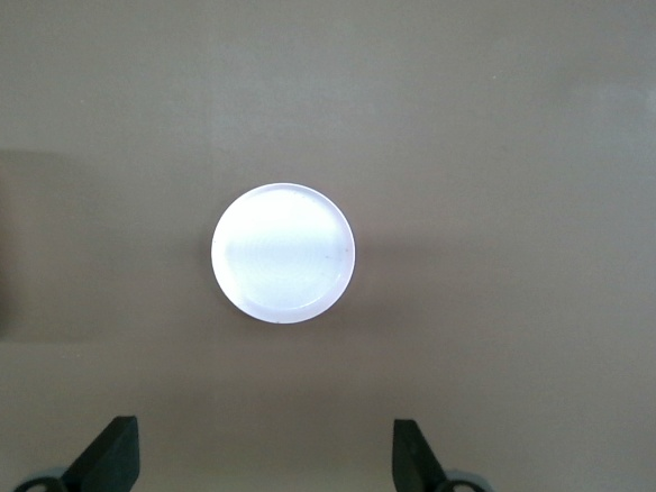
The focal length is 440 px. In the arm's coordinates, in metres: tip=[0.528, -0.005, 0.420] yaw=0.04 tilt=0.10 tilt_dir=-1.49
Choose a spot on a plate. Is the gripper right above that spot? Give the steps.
Plate: at (282, 242)
Where the gripper would land: (286, 249)
Error right in the picture ~ -0.006 m
Error up in the picture ~ 0.009 m
Picture right, in the arm's axes = (cos(yaw), sin(yaw)) = (cos(0.04), sin(0.04)) = (0.999, 0.040)
Picture up, in the arm's axes = (-sin(yaw), cos(yaw)) = (-0.040, 0.999)
Move = error right * picture right + error up * picture up = -0.006 * (0.999, 0.040) + 0.009 * (-0.040, 0.999) = (-0.006, 0.009) m
New position = tip + move = (0.528, -0.005) + (-0.006, 0.009) = (0.522, 0.004) m
Length of the move = sqrt((-0.006)**2 + 0.009**2) = 0.011 m
Lined up (within 0.02 m)? 0.011 < 0.02, so yes
